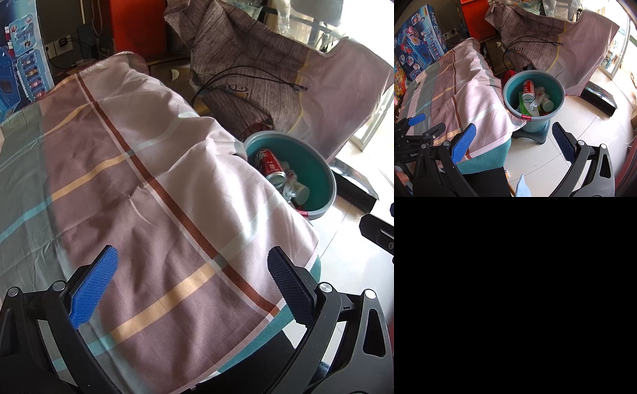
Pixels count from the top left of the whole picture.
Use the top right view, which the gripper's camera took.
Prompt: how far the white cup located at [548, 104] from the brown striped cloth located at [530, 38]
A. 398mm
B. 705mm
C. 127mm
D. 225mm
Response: A.

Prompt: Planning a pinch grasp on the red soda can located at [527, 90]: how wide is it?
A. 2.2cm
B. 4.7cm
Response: B.

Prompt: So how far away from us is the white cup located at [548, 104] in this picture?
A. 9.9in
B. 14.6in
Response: B.

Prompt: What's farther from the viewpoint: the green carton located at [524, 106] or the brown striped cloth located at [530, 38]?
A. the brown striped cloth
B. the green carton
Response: A.

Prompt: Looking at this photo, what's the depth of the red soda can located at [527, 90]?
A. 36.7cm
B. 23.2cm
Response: A.

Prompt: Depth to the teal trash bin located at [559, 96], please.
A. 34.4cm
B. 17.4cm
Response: A.

